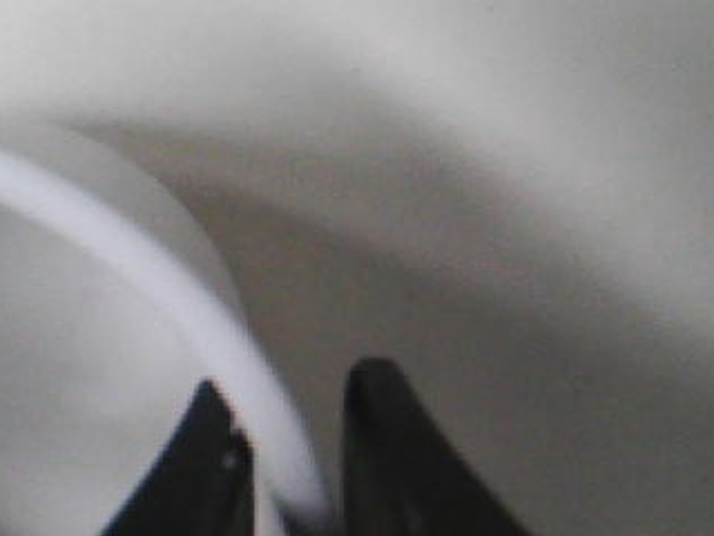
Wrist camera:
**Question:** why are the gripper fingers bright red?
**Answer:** They aren't red, the fingers are dark, close to black.

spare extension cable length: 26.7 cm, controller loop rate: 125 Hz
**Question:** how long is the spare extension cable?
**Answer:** The spare extension cable is 26.7 cm long.

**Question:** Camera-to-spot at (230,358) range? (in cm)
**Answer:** 10.4 cm

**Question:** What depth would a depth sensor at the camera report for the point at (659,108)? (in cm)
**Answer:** 17.6 cm

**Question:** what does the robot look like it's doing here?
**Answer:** It looks like the gripper is grasping or about to grasp the rim of a round, pale object.

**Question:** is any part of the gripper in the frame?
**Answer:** Yes, two fingertips.

